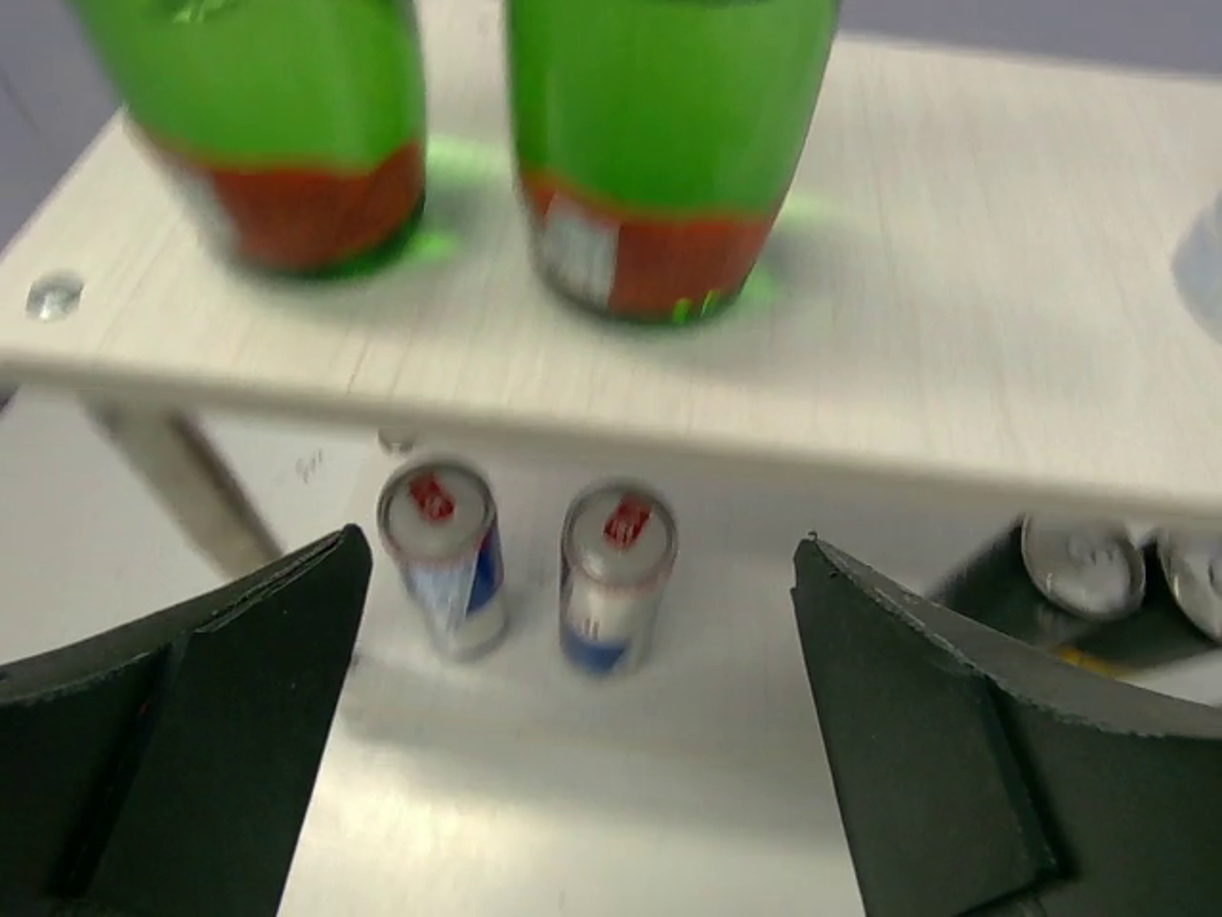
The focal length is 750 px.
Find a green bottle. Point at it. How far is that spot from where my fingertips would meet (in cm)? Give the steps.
Where the fingertips would meet: at (578, 552), depth ≈ 14.9 cm
Green bottle: at (663, 113), depth ≈ 14.0 cm
Ahead = object depth - fingertip depth = 14.0 - 14.9 = -0.9 cm
Right of the fingertips ≈ 1.6 cm
Down from the fingertips ≈ -8.3 cm
Total distance = √(ahead² + right² + down²) = √((-0.9)² + 1.6² + (-8.3)²) = 8.5 cm
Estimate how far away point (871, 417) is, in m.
0.182
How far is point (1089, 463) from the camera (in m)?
0.180
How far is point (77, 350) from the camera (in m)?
0.178
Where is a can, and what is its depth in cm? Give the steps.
Pixel: (621, 535)
Opposite edges: (562, 577), (667, 580)
Span in the image = √((667 - 562)² + (580 - 577)²) = 105 px
Real span ≈ 4.8 cm
Depth = focal length · real span / span in the image = 750 · 4.8 / 105 = 34.3 cm
